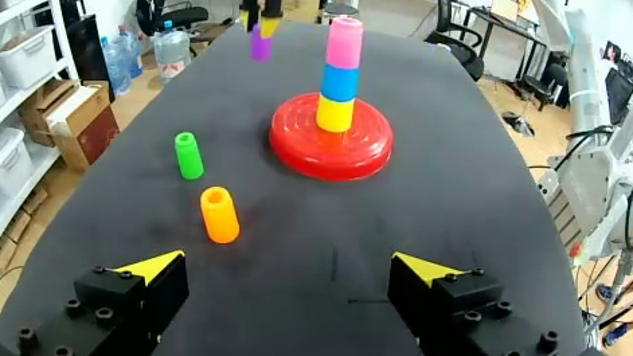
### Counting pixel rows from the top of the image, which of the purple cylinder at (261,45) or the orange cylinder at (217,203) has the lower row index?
The purple cylinder.

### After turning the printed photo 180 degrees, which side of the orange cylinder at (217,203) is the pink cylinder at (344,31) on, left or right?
Left.

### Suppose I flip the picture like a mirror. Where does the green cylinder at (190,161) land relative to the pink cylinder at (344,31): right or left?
Right.

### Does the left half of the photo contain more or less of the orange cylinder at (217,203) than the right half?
More.

